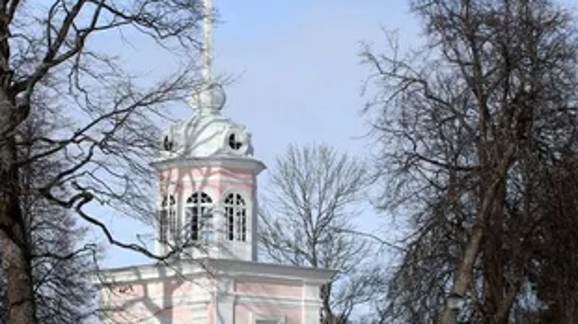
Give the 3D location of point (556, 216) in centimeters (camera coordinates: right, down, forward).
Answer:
(589, 122, 2712)

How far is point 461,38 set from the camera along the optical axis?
2726 centimetres

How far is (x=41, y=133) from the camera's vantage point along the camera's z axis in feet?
91.6

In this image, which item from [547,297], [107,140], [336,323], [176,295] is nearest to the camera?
[107,140]

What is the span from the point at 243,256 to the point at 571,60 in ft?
27.4

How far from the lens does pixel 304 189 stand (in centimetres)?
4872

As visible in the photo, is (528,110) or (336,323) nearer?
(528,110)

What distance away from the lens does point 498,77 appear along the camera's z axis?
2707cm

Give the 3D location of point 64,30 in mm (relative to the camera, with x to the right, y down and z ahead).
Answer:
(-3893, -2282, 20747)

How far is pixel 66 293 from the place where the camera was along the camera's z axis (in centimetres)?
3050

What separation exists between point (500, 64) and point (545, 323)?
106 ft

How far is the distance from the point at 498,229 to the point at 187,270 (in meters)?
7.73

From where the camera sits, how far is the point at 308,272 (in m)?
27.3

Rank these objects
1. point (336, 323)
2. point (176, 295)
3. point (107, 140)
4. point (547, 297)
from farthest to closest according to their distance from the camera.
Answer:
point (336, 323), point (547, 297), point (176, 295), point (107, 140)

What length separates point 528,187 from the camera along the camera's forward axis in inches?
1083

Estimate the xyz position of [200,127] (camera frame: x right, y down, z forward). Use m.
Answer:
(-2.04, -0.80, 27.79)

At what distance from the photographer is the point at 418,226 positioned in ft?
94.8

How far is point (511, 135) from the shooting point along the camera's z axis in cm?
2703

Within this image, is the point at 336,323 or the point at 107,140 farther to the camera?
the point at 336,323

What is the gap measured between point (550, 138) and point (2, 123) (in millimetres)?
12839

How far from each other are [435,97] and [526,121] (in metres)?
2.06

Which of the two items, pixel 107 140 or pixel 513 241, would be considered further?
pixel 513 241

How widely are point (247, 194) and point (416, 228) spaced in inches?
169
